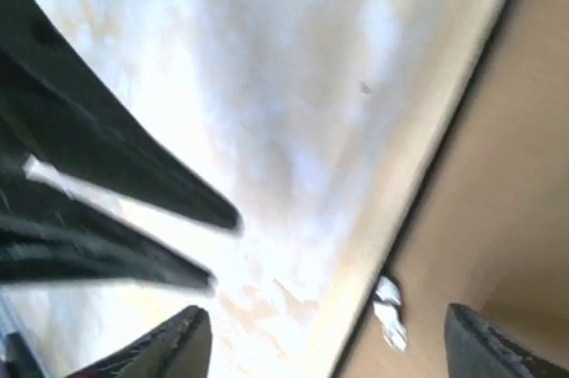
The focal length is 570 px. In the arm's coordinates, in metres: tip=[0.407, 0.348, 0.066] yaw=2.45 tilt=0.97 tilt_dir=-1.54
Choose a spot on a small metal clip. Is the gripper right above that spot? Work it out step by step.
Small metal clip: pixel (385, 297)
Spot straight below the gripper: (423, 281)
Error right in the picture ≈ -0.016 m
Error up in the picture ≈ -0.009 m
Picture right, in the arm's axes = (cos(yaw), sin(yaw)) = (cos(2.45), sin(2.45)) = (-0.770, 0.638)
Picture up, in the arm's axes = (-sin(yaw), cos(yaw)) = (-0.638, -0.770)
Move = error right * picture right + error up * picture up = -0.016 * (-0.770, 0.638) + (-0.009) * (-0.638, -0.770) = (0.018, -0.003) m
Goal = tip + move = (0.407, 0.348) + (0.018, -0.003) = (0.425, 0.345) m
Length of the move = sqrt(0.018^2 + (-0.003)^2) = 0.018 m
Lined up (within 0.02 m)? 0.018 < 0.02, so yes
